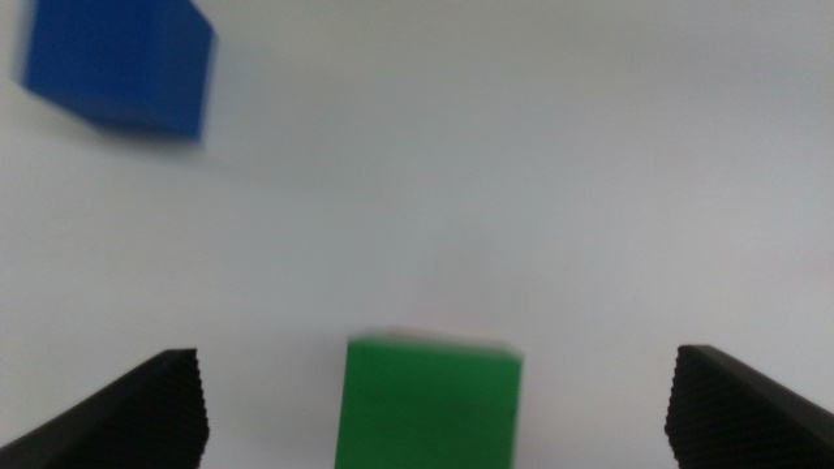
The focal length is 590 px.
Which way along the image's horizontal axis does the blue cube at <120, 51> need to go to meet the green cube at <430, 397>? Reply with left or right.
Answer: Right.
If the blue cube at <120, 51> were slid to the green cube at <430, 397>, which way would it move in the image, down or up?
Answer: Down.
